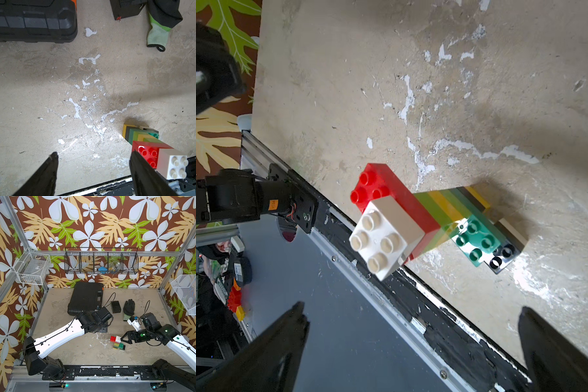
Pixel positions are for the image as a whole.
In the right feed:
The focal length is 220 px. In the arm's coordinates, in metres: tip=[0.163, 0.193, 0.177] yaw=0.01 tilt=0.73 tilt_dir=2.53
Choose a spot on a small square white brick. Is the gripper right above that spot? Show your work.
Small square white brick: pixel (387, 237)
Going straight down, the gripper lands at: (487, 253)
Error right in the image ≈ -0.024 m
Error up in the image ≈ 0.028 m
Image right, in the arm's axes = (cos(yaw), sin(yaw)) = (cos(0.01), sin(0.01)) = (1.000, 0.010)
Image up, in the arm's axes = (-sin(yaw), cos(yaw)) = (-0.010, 1.000)
Move = error right * image right + error up * image up = -0.024 * (1.000, 0.010) + 0.028 * (-0.010, 1.000) = (-0.024, 0.028) m
New position = tip + move = (0.163, 0.193) + (-0.024, 0.028) = (0.139, 0.221) m
Length of the move = sqrt((-0.024)^2 + 0.028^2) = 0.037 m
Lined up (within 0.02 m)? 0.037 >= 0.02, so no
